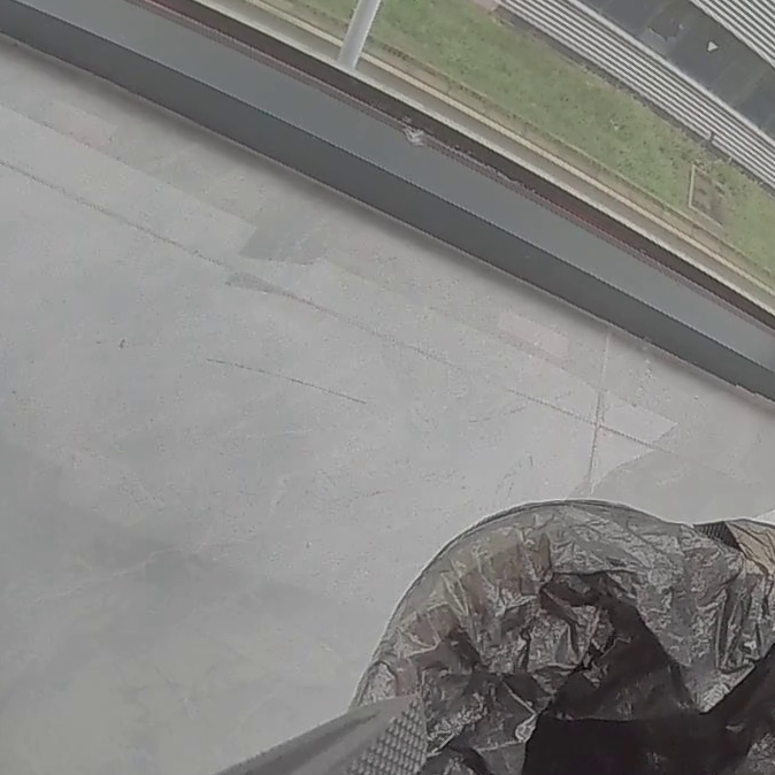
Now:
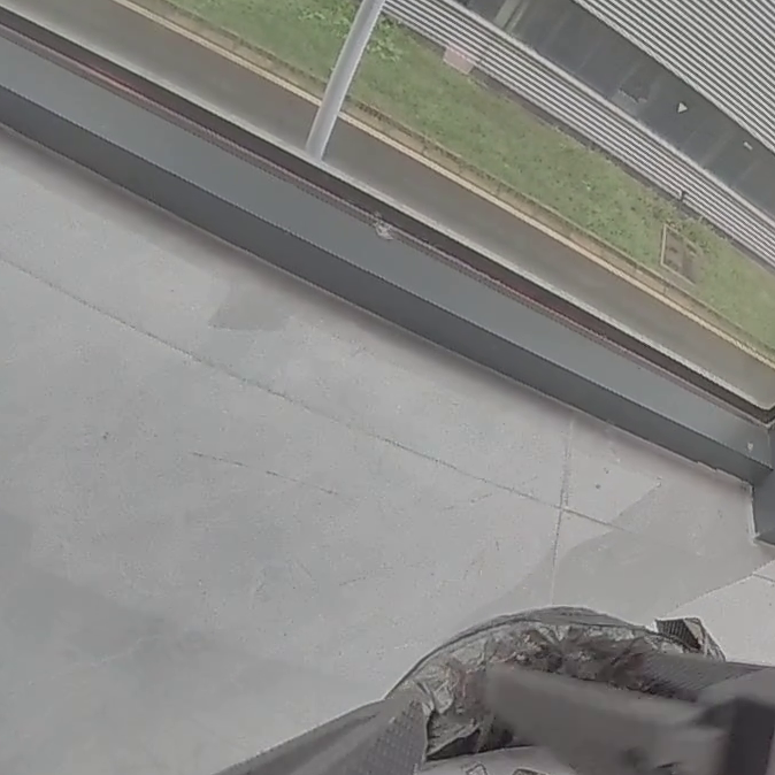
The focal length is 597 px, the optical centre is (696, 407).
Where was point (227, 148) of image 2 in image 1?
[250, 55]
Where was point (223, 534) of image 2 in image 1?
[244, 443]
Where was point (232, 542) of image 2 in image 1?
[254, 451]
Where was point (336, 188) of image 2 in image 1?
[365, 94]
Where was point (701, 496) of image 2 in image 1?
[740, 419]
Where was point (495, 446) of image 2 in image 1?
[529, 360]
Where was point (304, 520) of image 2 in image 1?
[329, 430]
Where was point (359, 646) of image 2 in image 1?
[386, 561]
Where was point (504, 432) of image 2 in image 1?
[538, 346]
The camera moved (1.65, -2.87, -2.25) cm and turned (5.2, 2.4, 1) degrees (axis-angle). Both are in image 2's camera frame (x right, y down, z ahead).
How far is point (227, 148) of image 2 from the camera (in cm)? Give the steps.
Match in image 1: (250, 55)
Lens distortion: too large to triangulate
Depth by eye: about 43.7 cm
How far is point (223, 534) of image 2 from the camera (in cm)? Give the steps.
Match in image 1: (244, 443)
Lens distortion: too large to triangulate
Depth by eye: about 34.9 cm
